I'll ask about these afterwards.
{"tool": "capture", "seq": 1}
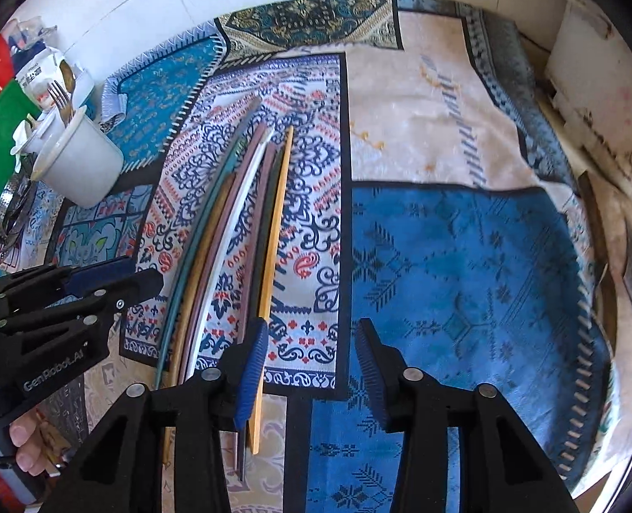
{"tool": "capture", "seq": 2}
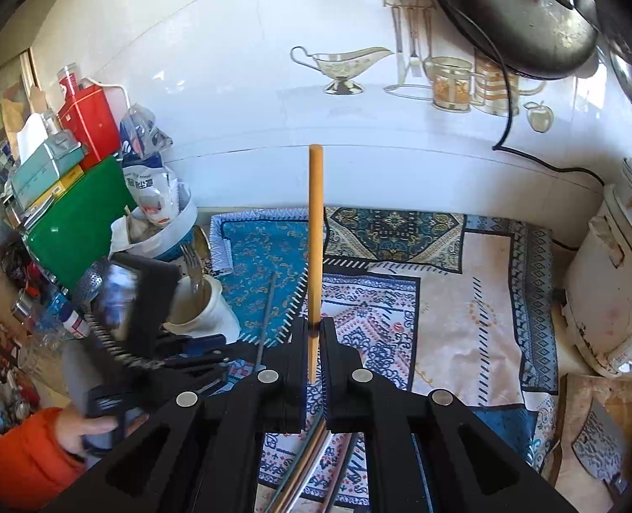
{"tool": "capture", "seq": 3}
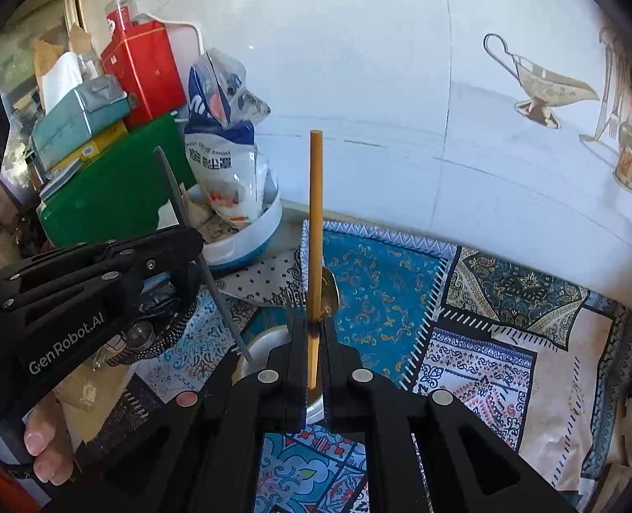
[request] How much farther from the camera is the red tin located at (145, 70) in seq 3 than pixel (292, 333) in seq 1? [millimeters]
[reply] 121
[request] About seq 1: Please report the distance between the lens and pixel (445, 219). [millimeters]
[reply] 153
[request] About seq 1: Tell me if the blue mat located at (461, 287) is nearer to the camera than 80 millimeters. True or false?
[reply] False.
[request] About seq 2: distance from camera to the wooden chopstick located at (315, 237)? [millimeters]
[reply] 98
